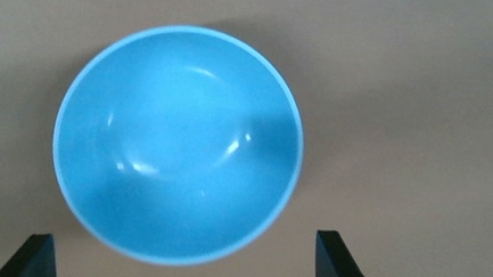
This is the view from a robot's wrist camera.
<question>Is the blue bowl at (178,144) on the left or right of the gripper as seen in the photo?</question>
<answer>That's left.</answer>
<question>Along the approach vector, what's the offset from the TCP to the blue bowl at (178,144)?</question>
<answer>Approximately 12.1cm.</answer>
